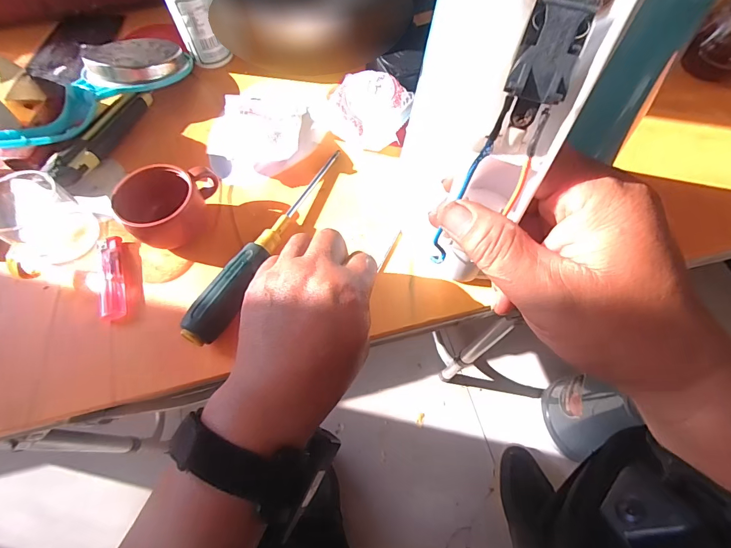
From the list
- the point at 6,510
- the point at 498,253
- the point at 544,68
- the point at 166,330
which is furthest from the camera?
the point at 6,510

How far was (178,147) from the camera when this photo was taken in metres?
0.388

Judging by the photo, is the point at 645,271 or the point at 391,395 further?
the point at 391,395

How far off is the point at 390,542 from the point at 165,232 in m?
0.651

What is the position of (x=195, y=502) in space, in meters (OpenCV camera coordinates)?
(-0.085, 0.115, 0.186)

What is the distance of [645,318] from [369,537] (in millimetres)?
690

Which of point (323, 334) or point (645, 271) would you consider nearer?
point (645, 271)

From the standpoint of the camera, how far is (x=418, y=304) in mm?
311

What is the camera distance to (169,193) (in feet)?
1.127

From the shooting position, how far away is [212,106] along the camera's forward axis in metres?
0.424

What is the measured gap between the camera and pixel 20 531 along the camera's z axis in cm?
70.7

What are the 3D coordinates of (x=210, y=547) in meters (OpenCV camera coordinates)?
(-0.078, 0.137, 0.186)

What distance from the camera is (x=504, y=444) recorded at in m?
0.742

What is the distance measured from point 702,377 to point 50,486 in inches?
41.54

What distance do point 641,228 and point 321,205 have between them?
26.7cm

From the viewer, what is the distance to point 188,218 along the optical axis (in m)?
0.328

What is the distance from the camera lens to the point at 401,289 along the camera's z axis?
314 millimetres

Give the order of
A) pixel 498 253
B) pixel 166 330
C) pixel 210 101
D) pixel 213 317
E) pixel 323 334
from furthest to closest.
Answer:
1. pixel 210 101
2. pixel 166 330
3. pixel 213 317
4. pixel 323 334
5. pixel 498 253

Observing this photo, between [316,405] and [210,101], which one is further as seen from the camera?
[210,101]

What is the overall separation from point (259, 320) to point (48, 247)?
0.237 meters

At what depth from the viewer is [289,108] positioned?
0.397 m

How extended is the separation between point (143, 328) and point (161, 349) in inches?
1.10

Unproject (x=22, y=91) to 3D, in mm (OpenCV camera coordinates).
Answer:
(-380, -203, 412)
